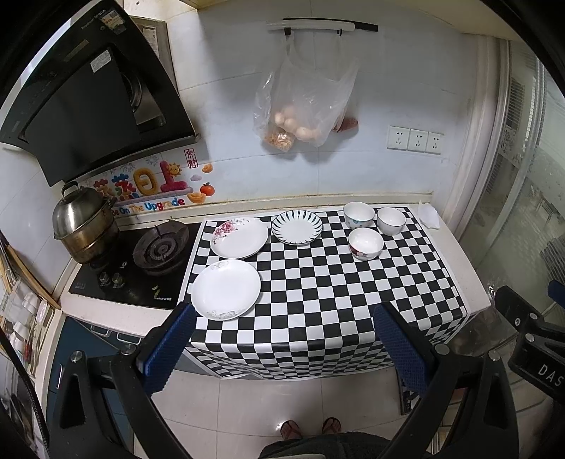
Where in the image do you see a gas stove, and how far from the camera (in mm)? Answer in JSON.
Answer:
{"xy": [155, 249], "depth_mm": 717}

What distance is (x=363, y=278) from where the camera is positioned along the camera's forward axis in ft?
1.950

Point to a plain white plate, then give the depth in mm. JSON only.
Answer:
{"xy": [226, 290], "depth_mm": 601}

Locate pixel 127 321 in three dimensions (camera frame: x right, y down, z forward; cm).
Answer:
(-50.3, 26.1, 52.5)

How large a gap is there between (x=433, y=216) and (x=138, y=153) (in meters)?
1.129

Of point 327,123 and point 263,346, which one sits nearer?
point 263,346

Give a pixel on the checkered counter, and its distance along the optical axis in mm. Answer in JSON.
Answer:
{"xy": [318, 300], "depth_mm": 559}

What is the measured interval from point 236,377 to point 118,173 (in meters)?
0.998

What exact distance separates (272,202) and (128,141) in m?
0.578

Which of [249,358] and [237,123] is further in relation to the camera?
[237,123]

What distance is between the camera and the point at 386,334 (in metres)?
0.097

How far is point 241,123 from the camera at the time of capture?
2.071ft

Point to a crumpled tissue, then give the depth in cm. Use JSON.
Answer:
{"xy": [429, 215], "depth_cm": 73.0}

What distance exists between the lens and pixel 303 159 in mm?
734

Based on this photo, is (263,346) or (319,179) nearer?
(263,346)

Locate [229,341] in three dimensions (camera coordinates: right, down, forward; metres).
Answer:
(-0.138, 0.255, 0.490)

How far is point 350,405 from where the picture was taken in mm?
883

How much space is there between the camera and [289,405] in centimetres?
91.7

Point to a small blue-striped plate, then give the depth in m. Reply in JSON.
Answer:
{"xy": [297, 227], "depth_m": 0.775}

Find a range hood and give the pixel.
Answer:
[88, 95]

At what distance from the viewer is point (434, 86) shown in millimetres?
475

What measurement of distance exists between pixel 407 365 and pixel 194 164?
836 millimetres

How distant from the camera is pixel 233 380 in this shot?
1029 millimetres
